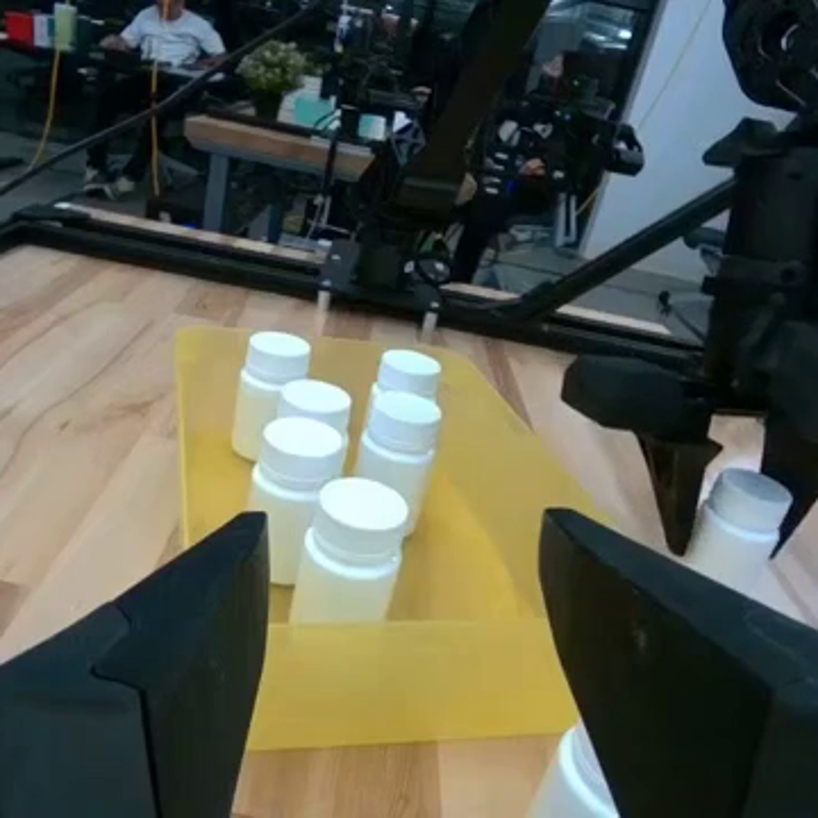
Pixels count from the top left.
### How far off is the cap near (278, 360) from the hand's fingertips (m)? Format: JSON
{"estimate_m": 0.31}

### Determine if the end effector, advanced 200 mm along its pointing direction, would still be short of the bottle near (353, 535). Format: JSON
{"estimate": false}

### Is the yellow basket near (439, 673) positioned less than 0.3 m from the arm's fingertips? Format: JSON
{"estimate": true}

